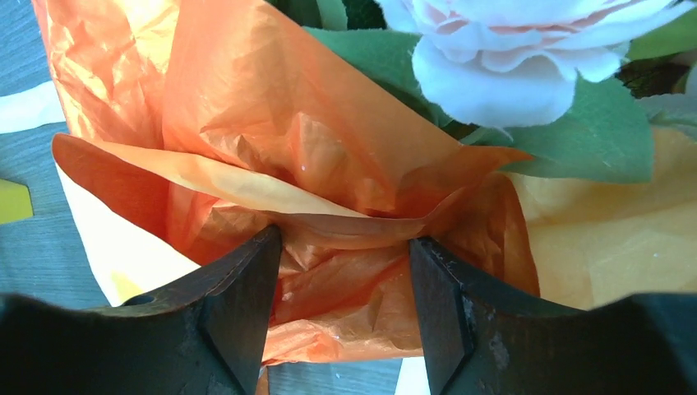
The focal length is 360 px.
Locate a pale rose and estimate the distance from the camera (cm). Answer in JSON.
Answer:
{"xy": [510, 58], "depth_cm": 9.4}

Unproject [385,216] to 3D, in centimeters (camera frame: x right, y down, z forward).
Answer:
(1.2, 0.6, 12.5)

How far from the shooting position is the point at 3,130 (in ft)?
0.878

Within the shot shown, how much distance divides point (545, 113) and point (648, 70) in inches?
1.32

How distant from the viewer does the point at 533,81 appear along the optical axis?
0.096 meters

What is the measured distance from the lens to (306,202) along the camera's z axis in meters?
0.121

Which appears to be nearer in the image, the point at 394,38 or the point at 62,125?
the point at 394,38

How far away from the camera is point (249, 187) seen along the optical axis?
0.401ft

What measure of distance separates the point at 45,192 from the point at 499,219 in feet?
1.038

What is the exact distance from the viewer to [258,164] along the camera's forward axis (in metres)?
0.125

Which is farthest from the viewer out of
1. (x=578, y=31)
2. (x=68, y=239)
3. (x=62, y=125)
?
(x=68, y=239)

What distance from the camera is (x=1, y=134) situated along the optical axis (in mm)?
271

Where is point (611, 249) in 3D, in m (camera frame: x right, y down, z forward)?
(0.081, 0.016, 0.109)

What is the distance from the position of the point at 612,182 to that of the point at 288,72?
0.342ft

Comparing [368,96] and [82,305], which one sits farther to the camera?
[82,305]

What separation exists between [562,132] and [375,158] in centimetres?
5.5

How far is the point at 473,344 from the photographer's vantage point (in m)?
0.072

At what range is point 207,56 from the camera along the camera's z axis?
0.378 ft
